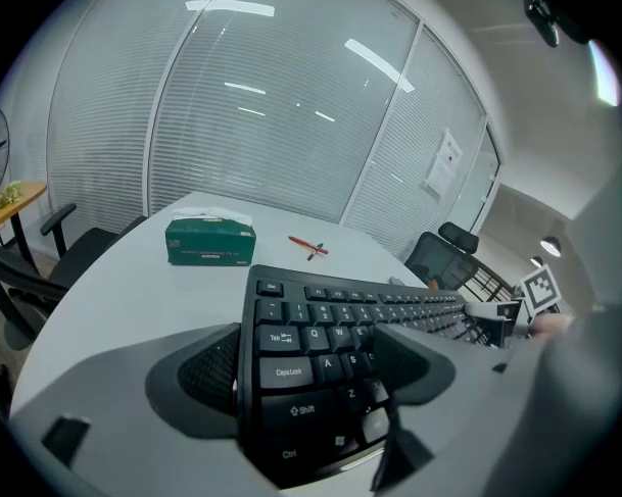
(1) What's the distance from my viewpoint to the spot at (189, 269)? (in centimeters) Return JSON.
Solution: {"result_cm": 23.4}
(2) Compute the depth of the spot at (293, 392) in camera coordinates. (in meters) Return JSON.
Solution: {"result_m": 0.065}
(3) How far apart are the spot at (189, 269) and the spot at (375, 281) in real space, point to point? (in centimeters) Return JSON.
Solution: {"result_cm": 47.0}
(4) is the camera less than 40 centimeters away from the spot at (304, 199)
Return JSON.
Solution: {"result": false}
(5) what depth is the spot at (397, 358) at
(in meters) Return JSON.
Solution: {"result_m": 0.062}
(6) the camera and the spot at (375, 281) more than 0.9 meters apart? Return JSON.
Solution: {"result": false}
